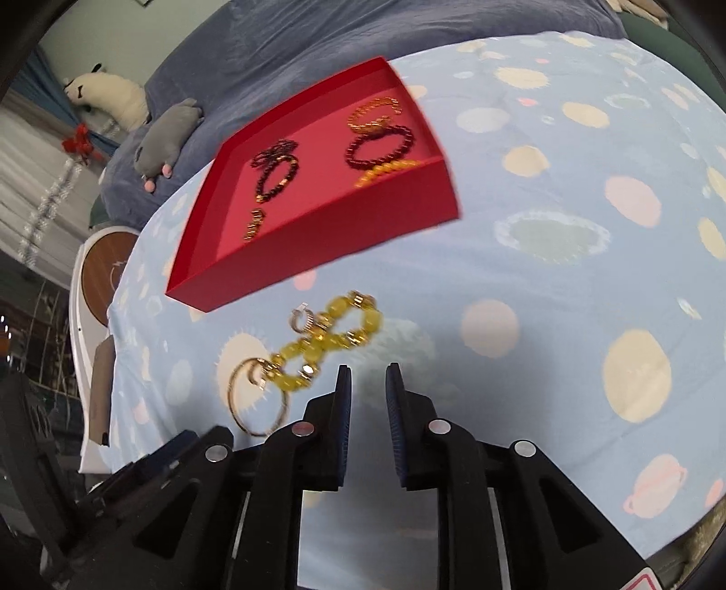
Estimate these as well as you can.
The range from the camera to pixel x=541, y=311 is 12.2 cm.
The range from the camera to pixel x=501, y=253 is 14.2 cm.
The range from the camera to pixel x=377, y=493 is 12.2 cm.
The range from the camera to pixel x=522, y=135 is 16.4 cm.
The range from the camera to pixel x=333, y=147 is 25.5 cm.
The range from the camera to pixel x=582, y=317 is 11.0 cm.
